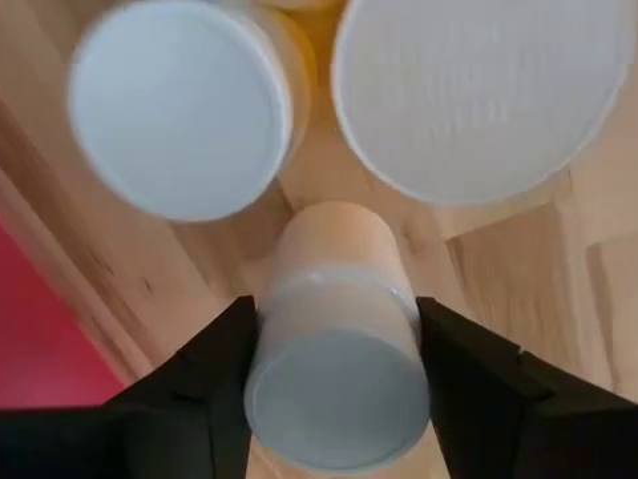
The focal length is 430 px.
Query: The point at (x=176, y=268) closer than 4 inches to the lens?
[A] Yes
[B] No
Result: B
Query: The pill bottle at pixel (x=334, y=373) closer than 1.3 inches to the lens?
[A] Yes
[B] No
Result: B
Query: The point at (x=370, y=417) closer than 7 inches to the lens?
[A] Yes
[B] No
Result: A
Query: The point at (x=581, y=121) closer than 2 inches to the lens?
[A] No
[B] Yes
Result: A
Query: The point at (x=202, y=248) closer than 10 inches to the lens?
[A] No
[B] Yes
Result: B
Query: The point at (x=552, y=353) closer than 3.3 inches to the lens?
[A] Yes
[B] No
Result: B
